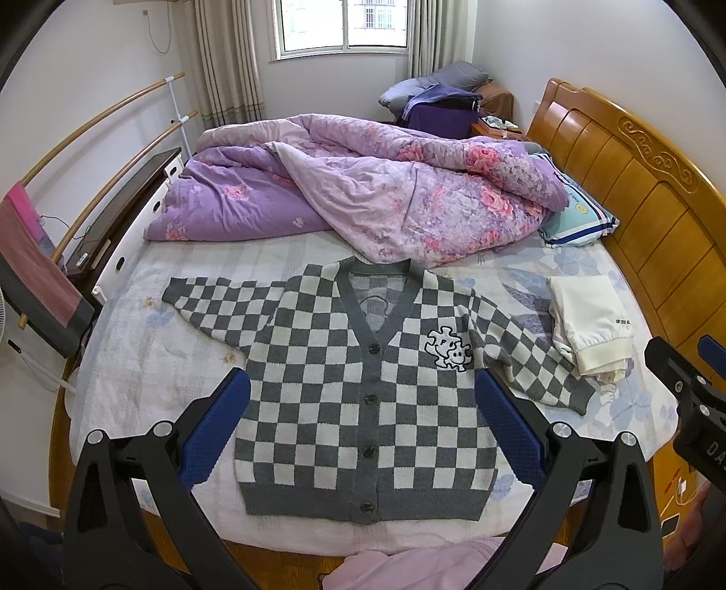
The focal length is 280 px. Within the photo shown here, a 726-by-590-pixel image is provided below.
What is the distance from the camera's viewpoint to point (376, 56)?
6.850ft

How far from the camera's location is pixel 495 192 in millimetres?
801

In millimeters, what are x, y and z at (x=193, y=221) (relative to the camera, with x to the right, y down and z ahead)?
(-619, -264, 874)

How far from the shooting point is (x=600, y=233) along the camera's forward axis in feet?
2.744

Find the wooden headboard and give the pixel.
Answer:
[635, 173]

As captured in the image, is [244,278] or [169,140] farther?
[169,140]

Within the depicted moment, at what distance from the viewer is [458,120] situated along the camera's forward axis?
1.707 metres

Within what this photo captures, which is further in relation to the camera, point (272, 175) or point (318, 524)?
point (272, 175)

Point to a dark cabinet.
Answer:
(114,213)

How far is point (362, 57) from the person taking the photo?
2089mm

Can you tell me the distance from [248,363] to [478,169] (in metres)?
0.895

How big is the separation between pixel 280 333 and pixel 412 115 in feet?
6.173

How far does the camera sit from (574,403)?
0.530m

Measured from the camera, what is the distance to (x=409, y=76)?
219.1 centimetres

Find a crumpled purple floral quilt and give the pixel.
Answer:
(363, 191)

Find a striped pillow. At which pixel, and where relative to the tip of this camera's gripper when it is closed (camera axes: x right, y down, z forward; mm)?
(576,213), offset (882, -359, 735)

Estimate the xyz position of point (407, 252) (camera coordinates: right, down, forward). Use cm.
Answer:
(13.3, -11.8, 80.2)

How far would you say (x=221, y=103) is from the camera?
2237 mm

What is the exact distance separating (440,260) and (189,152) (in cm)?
260.1

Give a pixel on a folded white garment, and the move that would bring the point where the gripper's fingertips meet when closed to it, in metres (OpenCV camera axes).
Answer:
(590, 322), offset (0.643, 0.049, 0.461)

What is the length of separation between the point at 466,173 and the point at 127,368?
1.249 m
